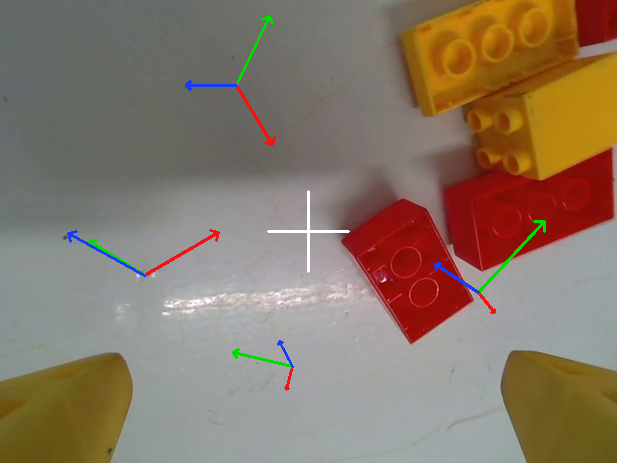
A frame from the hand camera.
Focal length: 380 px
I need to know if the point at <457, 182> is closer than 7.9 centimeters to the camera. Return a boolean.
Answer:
false
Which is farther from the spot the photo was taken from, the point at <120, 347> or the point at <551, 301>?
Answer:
As for the point at <120, 347> and the point at <551, 301>, the farther away is the point at <551, 301>.
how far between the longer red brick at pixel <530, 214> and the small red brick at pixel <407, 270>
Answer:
Measured in 3D, the distance from the longer red brick at pixel <530, 214> to the small red brick at pixel <407, 270> is 5.6 centimeters.
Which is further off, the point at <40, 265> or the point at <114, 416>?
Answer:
Of the point at <40, 265> and the point at <114, 416>, the one with the larger depth is the point at <40, 265>.
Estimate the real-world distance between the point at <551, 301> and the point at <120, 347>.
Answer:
The straight-line distance between the point at <551, 301> and the point at <120, 347> is 20.6 centimeters.
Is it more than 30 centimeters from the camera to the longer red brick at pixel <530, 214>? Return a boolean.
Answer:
false
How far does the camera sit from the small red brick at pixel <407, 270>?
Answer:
The distance between the lens and the small red brick at pixel <407, 270> is 14.4 centimeters.
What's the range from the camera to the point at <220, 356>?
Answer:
The camera sees the point at <220, 356> at a depth of 16.3 centimeters.
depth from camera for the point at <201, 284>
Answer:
The image puts the point at <201, 284> at a depth of 15.2 centimeters.
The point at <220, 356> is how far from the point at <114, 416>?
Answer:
The distance separating the point at <114, 416> and the point at <220, 356> is roughly 7.6 centimeters.
